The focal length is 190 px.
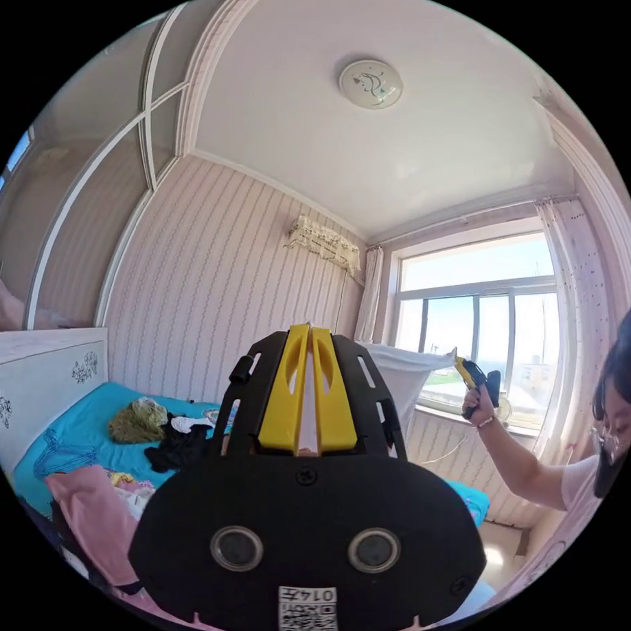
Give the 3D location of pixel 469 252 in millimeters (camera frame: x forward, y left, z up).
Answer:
(1739, -1767, 743)

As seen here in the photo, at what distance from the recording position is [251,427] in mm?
60

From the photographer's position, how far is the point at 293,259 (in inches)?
73.62

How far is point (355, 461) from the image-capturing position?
0.048 meters

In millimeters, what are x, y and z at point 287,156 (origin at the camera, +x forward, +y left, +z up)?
(1373, 243, 1413)

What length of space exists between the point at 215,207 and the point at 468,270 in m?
2.615

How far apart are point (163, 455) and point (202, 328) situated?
1.031m

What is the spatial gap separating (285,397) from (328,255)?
2.021 meters

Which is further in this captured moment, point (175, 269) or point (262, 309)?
point (262, 309)

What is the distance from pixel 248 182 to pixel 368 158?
44.64 inches

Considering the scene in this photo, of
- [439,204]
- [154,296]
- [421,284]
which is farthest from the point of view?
[421,284]

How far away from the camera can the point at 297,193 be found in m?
1.827

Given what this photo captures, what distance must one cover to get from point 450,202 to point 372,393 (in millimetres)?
2438

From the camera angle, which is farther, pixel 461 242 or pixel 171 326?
pixel 461 242

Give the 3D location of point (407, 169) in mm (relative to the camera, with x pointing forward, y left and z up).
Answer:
(1352, -832, 1332)

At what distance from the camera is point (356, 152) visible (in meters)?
1.285

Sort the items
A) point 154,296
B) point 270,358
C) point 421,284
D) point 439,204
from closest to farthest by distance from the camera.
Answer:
point 270,358 → point 154,296 → point 439,204 → point 421,284

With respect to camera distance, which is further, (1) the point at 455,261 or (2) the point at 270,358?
(1) the point at 455,261

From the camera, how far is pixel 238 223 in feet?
5.101

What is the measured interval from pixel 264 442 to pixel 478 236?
2476 mm

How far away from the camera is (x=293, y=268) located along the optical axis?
187.3 centimetres

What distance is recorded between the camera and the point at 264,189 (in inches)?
65.75

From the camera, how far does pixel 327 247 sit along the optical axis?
6.305 feet
